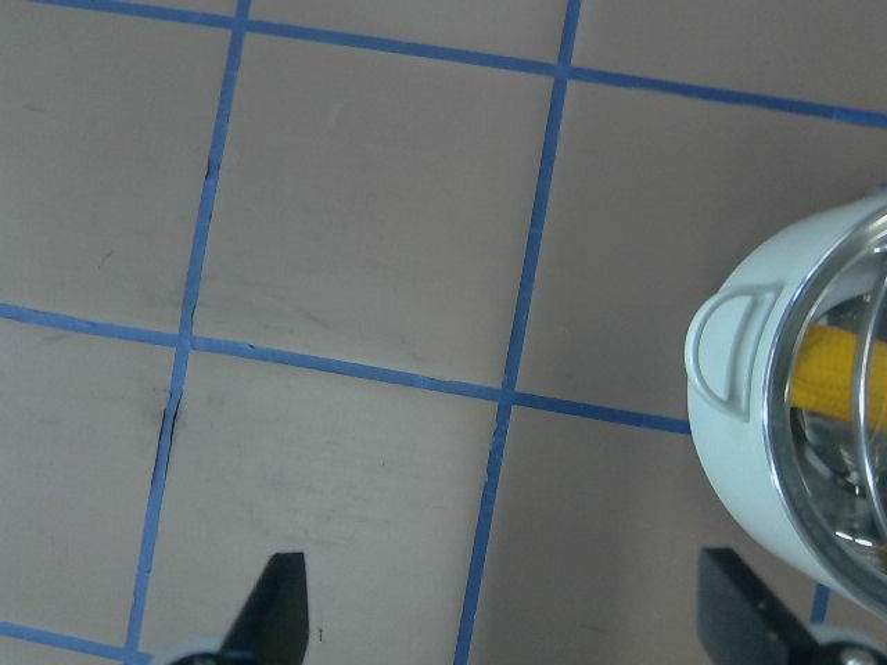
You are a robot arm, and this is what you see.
Operator: Estimate how far the lid sits to the left or right of the gripper tips.
Robot: 19.9 cm right or so.
Operator: How far ahead of the fingertips is the lid, measured along the gripper's pointing direction?
Robot: Approx. 19.7 cm.
